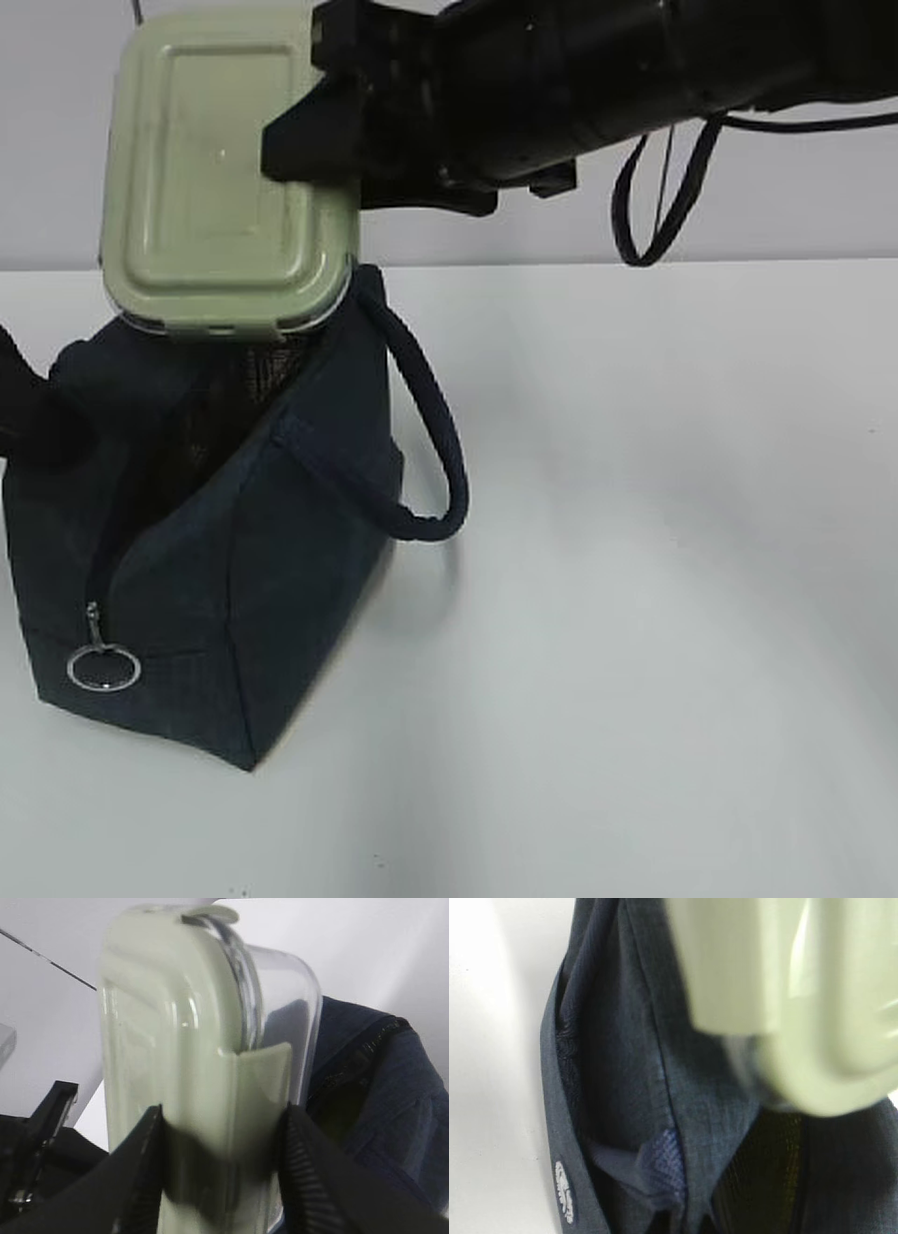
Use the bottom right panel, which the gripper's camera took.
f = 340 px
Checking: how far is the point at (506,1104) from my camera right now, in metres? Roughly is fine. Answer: 0.31
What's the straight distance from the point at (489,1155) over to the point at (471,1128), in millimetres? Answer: 29
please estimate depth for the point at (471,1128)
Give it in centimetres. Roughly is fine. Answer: 30
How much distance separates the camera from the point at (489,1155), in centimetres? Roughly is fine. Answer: 29
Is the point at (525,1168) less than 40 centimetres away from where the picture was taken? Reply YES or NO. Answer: YES.
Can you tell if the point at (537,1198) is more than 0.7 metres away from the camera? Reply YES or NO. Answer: NO.
